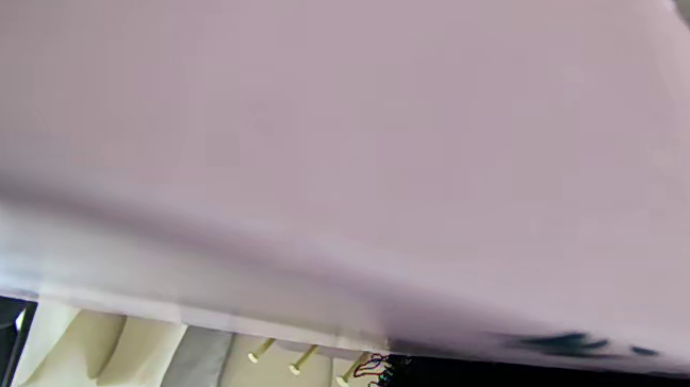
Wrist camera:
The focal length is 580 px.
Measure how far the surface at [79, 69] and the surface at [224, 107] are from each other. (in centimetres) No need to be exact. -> around 1 cm
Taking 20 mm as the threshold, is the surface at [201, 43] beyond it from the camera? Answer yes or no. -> yes
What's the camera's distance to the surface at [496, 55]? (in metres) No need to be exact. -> around 0.06 m
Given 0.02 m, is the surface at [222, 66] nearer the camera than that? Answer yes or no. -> no
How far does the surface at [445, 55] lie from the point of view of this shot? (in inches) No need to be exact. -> around 2 in
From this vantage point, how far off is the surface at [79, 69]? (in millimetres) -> around 46 mm
